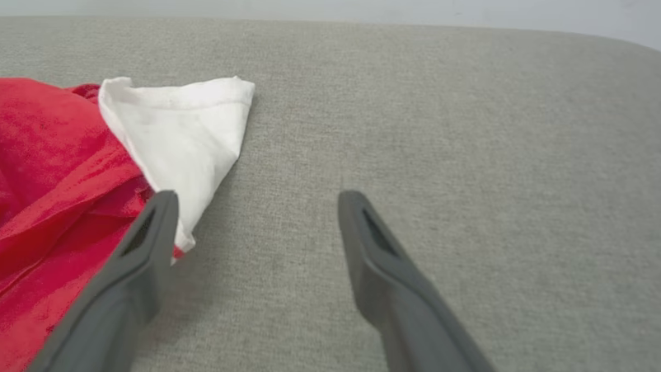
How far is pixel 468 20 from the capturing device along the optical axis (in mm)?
566

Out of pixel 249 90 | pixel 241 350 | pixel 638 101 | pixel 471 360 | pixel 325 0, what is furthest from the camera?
pixel 325 0

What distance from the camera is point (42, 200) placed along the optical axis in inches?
6.38

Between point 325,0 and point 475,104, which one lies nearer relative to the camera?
point 475,104

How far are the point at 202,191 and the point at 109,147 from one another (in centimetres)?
5.4

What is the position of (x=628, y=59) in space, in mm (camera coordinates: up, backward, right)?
(107, -378, 248)

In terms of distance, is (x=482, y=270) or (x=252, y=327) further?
(x=482, y=270)

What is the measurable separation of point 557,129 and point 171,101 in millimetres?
243

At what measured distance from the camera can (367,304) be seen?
89mm

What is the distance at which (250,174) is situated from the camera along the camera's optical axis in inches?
8.74

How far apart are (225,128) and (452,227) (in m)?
0.134

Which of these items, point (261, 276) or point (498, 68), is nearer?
point (261, 276)

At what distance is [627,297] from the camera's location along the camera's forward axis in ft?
0.660

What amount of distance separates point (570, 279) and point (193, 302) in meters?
0.171

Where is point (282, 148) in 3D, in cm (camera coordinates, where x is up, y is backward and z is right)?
(2.3, -24.0, -2.9)

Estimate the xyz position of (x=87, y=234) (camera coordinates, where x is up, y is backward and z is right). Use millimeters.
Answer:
(-24, -175, -115)

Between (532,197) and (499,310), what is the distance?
2.98 inches

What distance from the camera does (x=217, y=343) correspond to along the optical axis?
15.9cm

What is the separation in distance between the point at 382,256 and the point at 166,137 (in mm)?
149

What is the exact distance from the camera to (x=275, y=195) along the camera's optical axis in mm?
214

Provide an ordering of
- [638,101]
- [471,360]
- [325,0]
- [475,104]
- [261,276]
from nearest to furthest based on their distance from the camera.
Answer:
[471,360] → [261,276] → [475,104] → [638,101] → [325,0]

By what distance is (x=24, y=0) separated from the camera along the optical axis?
0.535 metres

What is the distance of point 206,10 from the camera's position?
1.812 ft
